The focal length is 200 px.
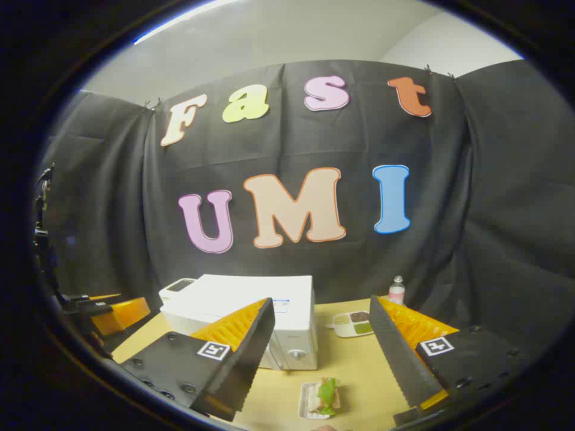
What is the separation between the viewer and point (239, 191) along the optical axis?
744 millimetres

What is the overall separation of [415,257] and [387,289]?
0.206 m

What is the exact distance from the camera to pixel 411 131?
0.616 metres

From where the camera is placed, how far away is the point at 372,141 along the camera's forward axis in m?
0.646

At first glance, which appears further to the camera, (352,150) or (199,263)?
(199,263)

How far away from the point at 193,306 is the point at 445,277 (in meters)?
1.045

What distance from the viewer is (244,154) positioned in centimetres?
72.6

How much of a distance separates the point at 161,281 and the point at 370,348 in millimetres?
1123

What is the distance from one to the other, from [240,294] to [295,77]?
99.9 cm

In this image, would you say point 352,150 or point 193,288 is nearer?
point 193,288

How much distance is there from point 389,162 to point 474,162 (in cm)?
46.2

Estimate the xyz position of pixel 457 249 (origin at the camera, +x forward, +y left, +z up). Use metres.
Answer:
(0.621, -0.781, -0.178)

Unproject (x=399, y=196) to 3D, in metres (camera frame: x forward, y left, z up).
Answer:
(0.655, -0.430, 0.087)

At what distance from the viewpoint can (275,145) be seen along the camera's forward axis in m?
0.703

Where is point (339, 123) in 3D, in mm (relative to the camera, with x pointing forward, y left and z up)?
(661, -191, 419)

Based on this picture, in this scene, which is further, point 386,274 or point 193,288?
point 386,274

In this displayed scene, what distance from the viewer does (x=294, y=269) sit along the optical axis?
0.754 m

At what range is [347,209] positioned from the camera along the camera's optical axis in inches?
27.20

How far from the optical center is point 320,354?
1.487 feet

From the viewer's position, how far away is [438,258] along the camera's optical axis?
65.2 centimetres

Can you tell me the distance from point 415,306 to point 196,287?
97.4 cm
